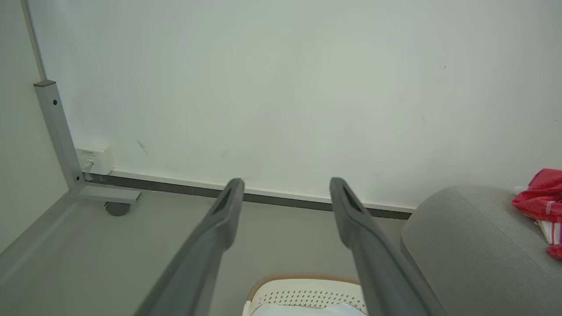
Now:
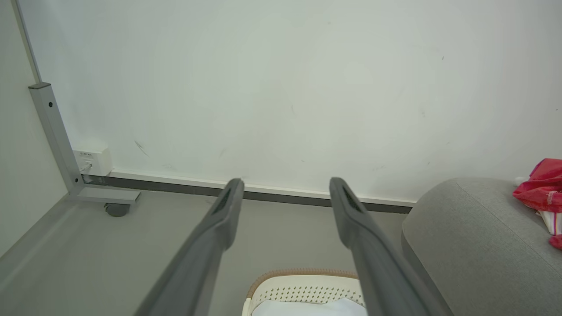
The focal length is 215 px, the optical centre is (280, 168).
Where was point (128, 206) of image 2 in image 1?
[128, 205]
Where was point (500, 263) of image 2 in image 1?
[498, 271]
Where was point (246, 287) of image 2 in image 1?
[247, 290]
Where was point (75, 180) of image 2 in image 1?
[77, 178]
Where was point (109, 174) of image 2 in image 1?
[110, 172]
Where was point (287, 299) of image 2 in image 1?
[286, 303]
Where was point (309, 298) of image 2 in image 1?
[308, 302]
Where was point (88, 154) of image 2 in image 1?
[90, 152]
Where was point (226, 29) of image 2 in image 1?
[232, 33]
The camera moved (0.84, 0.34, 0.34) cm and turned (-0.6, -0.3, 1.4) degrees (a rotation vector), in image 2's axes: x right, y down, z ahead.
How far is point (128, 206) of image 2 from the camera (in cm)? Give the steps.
In image 1: (128, 205)
Lens distortion: small
Corrected for the turn = (128, 205) rotated by (0.6, 0.3, -1.4) degrees = (131, 206)
Disparity in x = 131 - 128 = 3 px, too small to triangulate
Depth by eye ≈ 66.5 cm
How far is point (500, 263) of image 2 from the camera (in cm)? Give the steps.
In image 1: (498, 271)
Lens distortion: too large to triangulate
Depth by eye ≈ 40.1 cm
